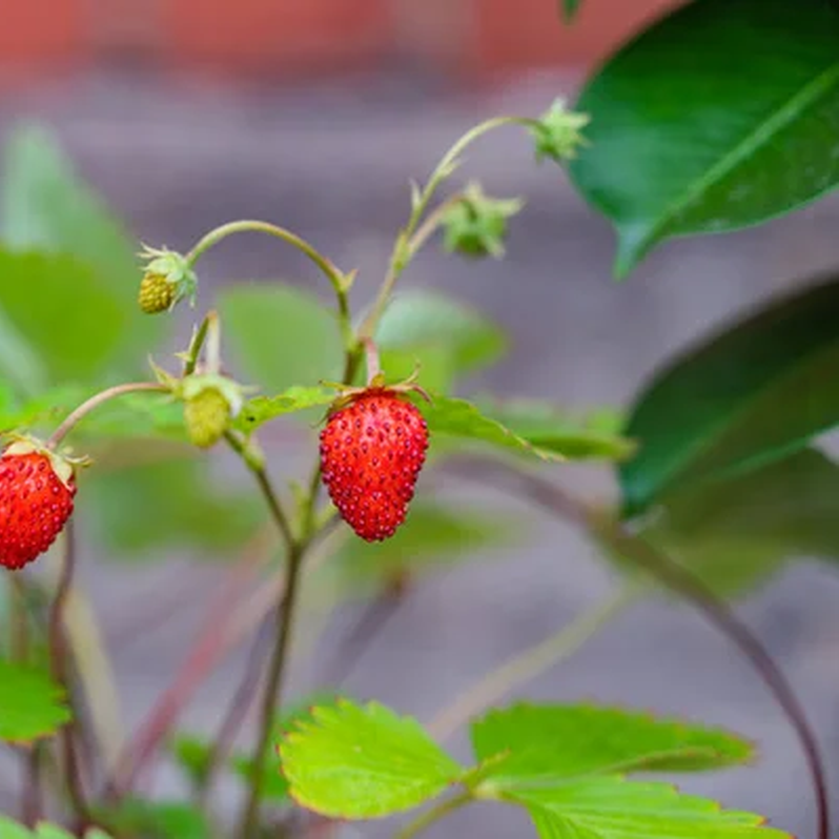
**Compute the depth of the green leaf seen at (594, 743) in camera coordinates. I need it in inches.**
9 inches.

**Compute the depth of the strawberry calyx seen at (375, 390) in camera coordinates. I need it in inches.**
8 inches.

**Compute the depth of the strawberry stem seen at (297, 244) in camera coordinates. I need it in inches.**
8 inches.

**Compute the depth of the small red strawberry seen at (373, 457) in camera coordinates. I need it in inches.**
7 inches.

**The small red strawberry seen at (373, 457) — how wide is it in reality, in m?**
0.01 meters.

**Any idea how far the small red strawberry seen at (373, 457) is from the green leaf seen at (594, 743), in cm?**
5 centimeters.

